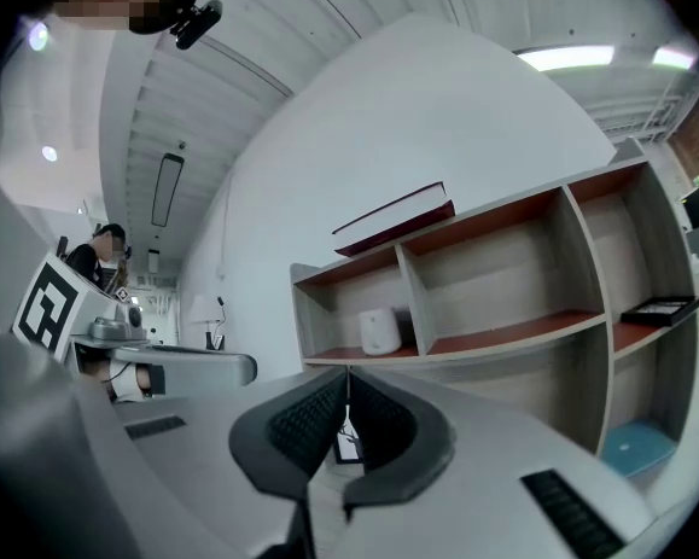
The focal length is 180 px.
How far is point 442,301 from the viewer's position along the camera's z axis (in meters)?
0.382

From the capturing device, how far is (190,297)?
217.1 cm

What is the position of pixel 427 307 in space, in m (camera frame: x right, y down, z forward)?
(0.167, 0.059, 0.366)

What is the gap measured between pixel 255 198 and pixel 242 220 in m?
0.199

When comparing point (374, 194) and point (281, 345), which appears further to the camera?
point (281, 345)

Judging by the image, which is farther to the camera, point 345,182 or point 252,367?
point 345,182

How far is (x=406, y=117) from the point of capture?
0.470m

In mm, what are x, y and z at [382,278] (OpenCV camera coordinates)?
(88, -3, 486)

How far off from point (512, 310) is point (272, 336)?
855 mm

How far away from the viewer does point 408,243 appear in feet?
1.072

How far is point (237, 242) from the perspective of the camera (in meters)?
1.128

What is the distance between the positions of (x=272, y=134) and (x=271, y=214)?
30.59 inches

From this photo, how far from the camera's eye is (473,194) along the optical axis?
0.355 m

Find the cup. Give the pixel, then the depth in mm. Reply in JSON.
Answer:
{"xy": [379, 333], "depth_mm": 349}

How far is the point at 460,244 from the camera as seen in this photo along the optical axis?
36.8 cm

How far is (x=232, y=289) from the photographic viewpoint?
110.3 cm

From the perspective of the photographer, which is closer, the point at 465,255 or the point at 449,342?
the point at 449,342

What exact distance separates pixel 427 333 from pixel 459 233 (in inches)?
8.00
